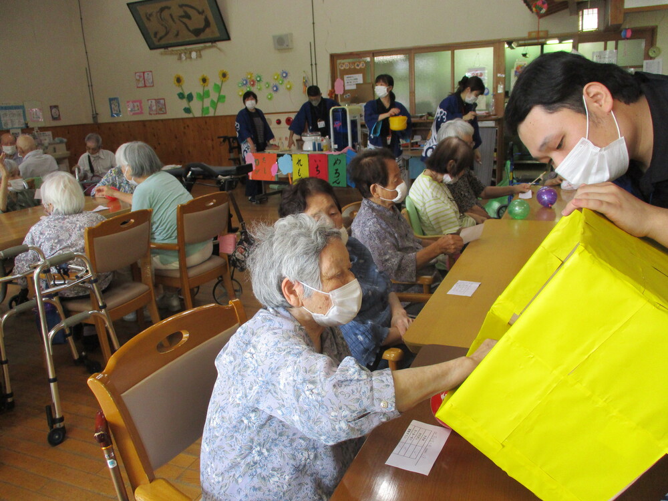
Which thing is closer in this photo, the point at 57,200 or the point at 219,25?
the point at 57,200

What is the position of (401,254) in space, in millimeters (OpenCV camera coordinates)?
(319, 17, 2326)

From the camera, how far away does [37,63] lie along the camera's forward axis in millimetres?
9273

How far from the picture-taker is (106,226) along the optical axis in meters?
2.60

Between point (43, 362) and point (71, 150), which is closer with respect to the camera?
point (43, 362)

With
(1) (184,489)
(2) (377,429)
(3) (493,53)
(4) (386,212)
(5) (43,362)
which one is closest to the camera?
(2) (377,429)

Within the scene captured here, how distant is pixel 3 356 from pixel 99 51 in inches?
371

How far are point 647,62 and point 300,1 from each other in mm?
5256

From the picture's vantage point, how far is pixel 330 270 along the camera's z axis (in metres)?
1.14

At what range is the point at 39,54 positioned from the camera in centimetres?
932

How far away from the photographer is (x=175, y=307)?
3.71 metres

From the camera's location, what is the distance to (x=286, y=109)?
28.7 ft

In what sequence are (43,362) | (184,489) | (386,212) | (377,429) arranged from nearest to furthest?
(377,429), (184,489), (386,212), (43,362)

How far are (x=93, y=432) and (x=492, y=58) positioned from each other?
6.93 metres

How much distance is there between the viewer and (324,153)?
18.6 ft

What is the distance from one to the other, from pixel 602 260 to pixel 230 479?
0.82 meters

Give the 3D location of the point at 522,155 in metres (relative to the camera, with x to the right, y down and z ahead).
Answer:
(2.85, -1.43, 7.50)

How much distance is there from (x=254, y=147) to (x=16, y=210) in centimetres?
382

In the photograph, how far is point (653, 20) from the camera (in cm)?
617

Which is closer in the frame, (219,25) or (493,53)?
(493,53)

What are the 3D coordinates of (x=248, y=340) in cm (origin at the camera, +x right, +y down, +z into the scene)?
(-18, 18, 102)

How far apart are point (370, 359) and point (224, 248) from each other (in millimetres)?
1841

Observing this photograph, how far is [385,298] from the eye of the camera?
212 cm
